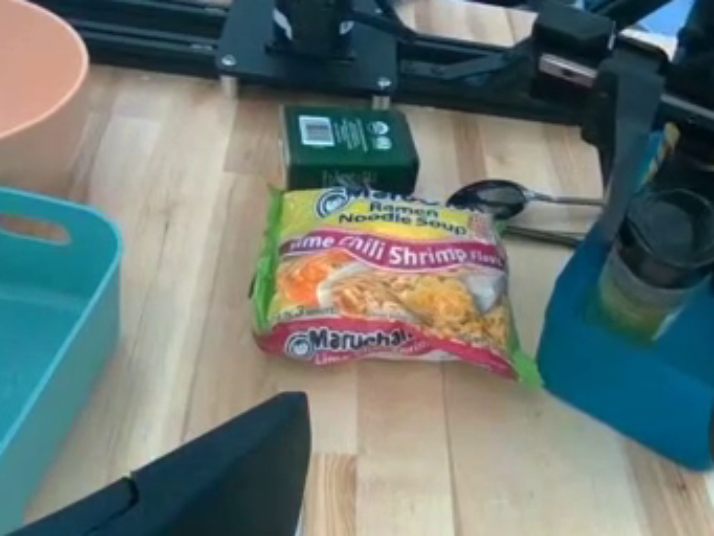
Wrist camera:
### Which thirds line would the lid have to cross the centre of the frame to reach: left or right?
left

### If the lid were pushed toward the left edge of the photo, would it get horizontally farther from the lime chili shrimp ramen packet near (x=388, y=296)?
no

